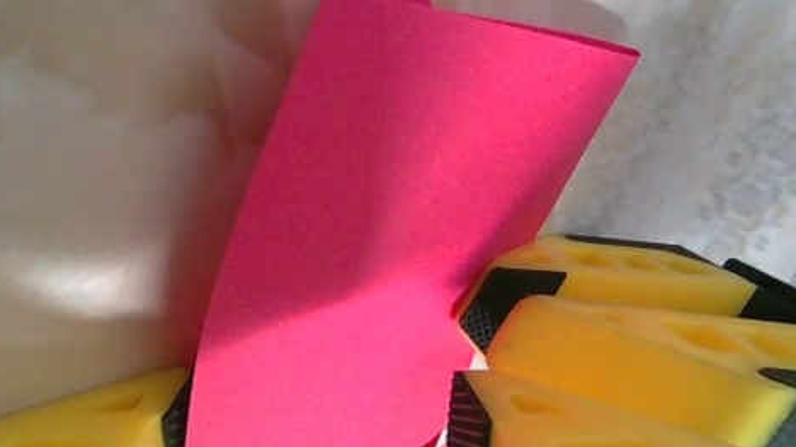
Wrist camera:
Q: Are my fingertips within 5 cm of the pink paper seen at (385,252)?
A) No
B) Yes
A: B)
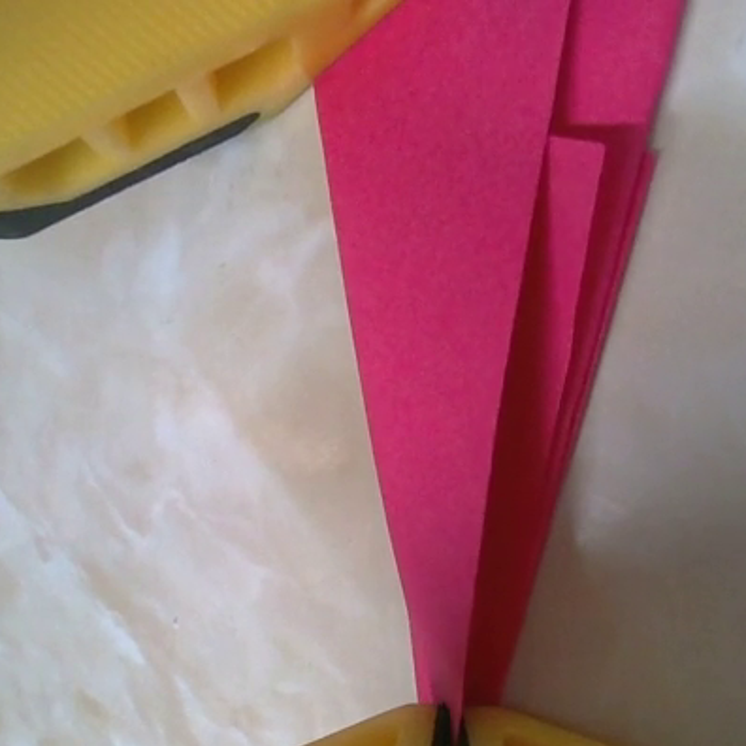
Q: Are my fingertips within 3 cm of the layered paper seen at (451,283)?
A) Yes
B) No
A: B)
